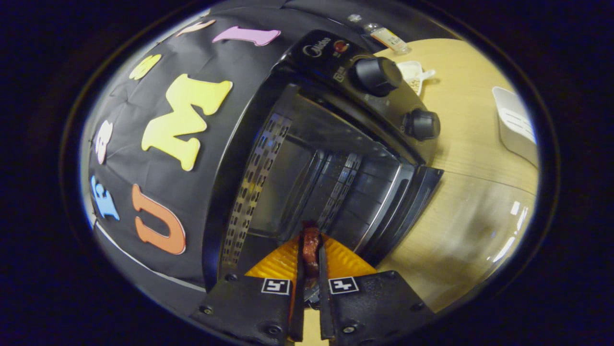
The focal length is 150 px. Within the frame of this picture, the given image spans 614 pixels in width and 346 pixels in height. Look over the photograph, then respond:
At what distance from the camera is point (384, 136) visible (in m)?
0.11

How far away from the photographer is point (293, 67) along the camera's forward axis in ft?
0.22

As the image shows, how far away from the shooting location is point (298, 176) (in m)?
0.29

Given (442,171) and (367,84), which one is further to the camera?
(442,171)

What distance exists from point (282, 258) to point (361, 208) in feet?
0.38

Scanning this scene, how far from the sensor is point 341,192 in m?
0.21

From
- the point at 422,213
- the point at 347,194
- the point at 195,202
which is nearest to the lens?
the point at 422,213

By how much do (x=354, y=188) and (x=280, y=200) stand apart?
0.518ft

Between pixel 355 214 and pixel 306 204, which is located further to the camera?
pixel 306 204

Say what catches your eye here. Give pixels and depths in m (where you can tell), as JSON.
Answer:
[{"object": "spoon", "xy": [416, 80], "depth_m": 0.173}, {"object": "glass door", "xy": [470, 226]}, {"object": "black toaster oven", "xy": [335, 86], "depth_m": 0.080}, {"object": "little bottle", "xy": [391, 39]}, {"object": "wooden table", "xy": [470, 120]}, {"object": "white tray", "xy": [516, 125]}]

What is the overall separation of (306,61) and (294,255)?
14.8 cm

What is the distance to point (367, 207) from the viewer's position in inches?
6.58

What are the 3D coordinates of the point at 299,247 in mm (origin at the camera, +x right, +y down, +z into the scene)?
(-10, 66, 110)

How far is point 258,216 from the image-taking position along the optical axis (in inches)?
11.47

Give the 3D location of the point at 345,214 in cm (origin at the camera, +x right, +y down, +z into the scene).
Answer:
(4.5, 5.8, 19.3)

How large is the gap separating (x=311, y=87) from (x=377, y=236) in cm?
16.9

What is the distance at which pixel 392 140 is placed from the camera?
116mm

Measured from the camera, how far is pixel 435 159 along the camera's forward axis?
5.66 inches
